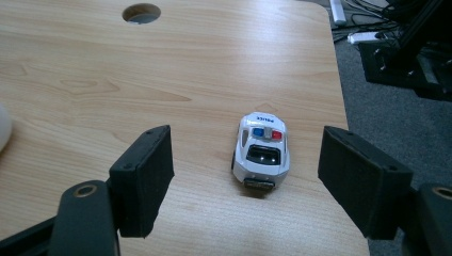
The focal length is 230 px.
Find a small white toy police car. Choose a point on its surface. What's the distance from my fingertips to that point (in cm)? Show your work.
Where the fingertips would meet: pixel (243, 141), depth ≈ 11.2 cm
Small white toy police car: pixel (261, 150), depth ≈ 16.5 cm
Ahead = object depth − fingertip depth = 16.5 − 11.2 = 5.3 cm
Right of the fingertips ≈ 1.7 cm
Down from the fingertips ≈ 1.0 cm
Total distance = √(ahead² + right² + down²) = √(5.3² + 1.7² + 1.0²) = 5.7 cm
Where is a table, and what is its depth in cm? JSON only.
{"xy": [132, 80], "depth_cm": 23.7}
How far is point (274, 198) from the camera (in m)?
0.175
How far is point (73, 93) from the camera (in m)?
0.224
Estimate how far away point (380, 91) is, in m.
1.129
